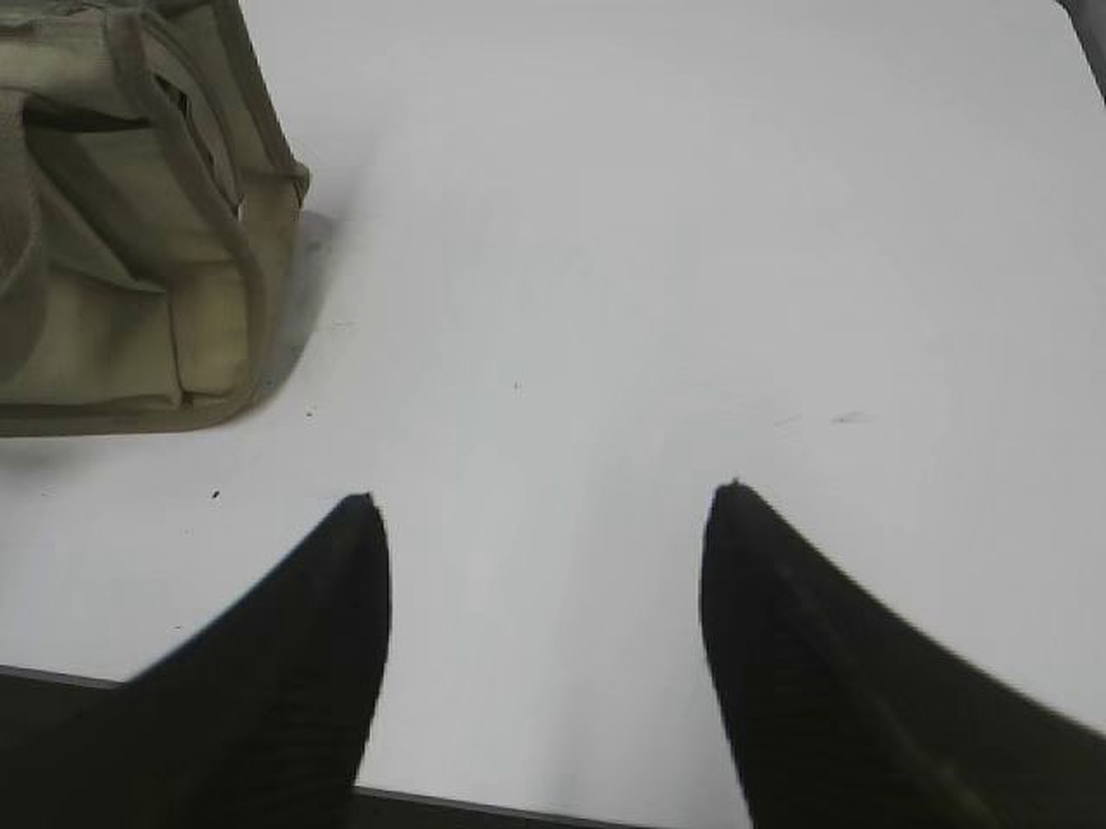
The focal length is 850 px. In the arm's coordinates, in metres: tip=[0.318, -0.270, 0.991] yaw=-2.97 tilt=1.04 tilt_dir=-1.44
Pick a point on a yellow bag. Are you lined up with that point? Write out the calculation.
Yellow bag: at (140, 242)
Going straight down, the gripper lands at: (499, 820)
Error right in the image ≈ -0.155 m
Error up in the image ≈ 0.207 m
Image right, in the arm's axes = (cos(yaw), sin(yaw)) = (cos(-2.97), sin(-2.97)) = (-0.985, -0.171)
Image up, in the arm's axes = (-sin(yaw), cos(yaw)) = (0.171, -0.985)
Move = error right × image right + error up × image up = -0.155 × (-0.985, -0.171) + 0.207 × (0.171, -0.985) = (0.188, -0.177) m
Target = tip + move = (0.318, -0.270) + (0.188, -0.177) = (0.506, -0.447) m
Distance to move = √(0.188² + (-0.177)²) = 0.258 m
Lined up (within 0.02 m)? 0.258 ≥ 0.02, so no
